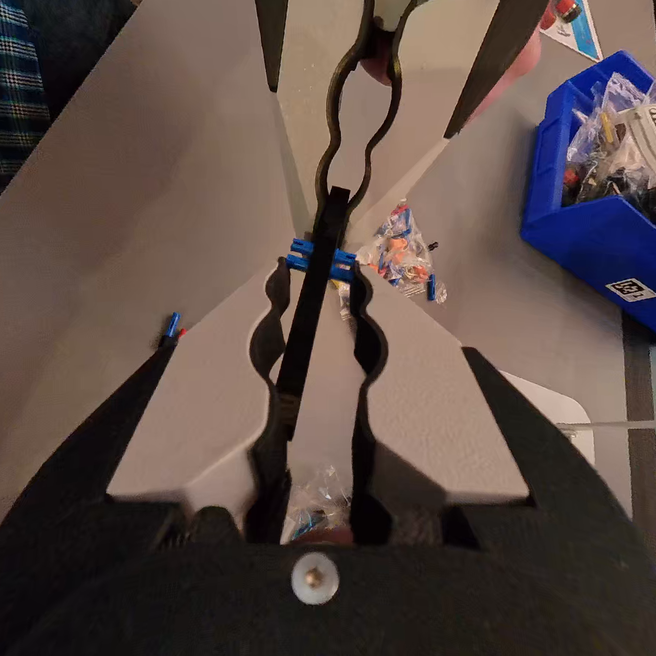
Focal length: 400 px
estimated depth of the beam near <307, 321> (m):
0.127
the blue bin near <604, 239> depth (from camera) (m):
0.379
estimated depth of point <224, 378> (m):
0.084
foreground pick, point <655, 532> vs point <354, 58>:
point <354, 58>
point <553, 184> distance from lens (m):
0.387
true distance the beam near <307, 321> to point <553, 184> (m):
0.373
foreground pick, point <613, 396> vs point <269, 200>:
point <269, 200>
point <204, 395> z-depth (m):
0.080
